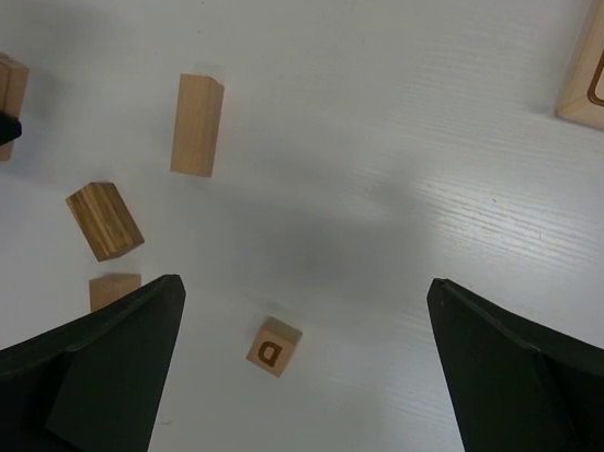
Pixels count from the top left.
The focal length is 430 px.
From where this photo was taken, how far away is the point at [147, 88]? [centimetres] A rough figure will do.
approximately 36 cm
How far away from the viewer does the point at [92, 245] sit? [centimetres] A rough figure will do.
approximately 35 cm
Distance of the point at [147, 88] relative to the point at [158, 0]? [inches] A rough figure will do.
approximately 3 in
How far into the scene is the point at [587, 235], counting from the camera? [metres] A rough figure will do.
approximately 0.30 m
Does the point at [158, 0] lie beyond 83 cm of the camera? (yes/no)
no
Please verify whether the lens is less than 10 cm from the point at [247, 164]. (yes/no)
no
